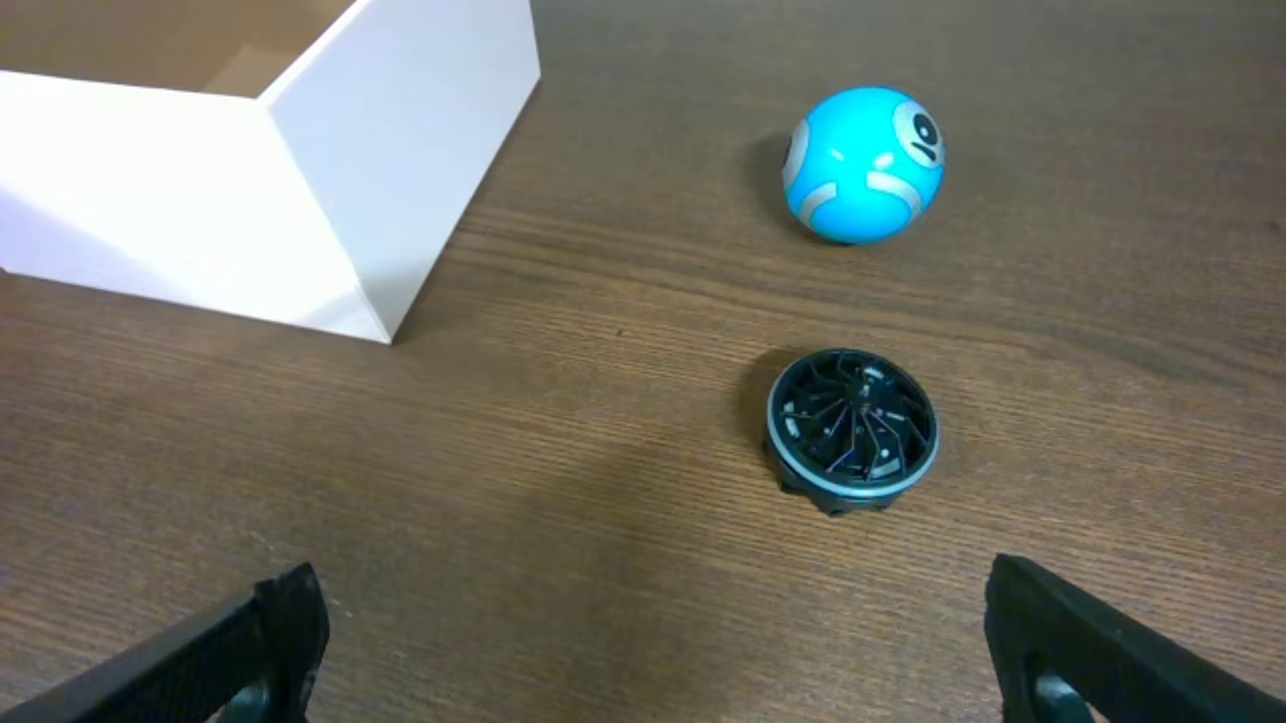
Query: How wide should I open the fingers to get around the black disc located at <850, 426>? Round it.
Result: About 5 centimeters across.
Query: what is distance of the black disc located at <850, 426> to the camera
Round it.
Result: Close to 20 centimeters.
